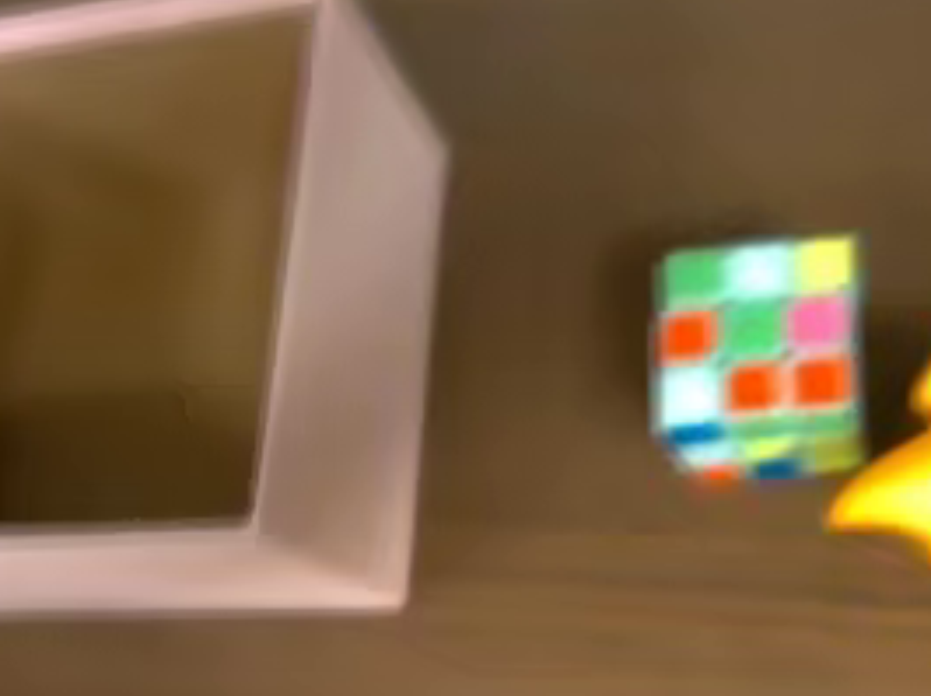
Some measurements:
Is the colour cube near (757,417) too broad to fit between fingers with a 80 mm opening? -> no
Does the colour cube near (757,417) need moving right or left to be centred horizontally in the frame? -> left
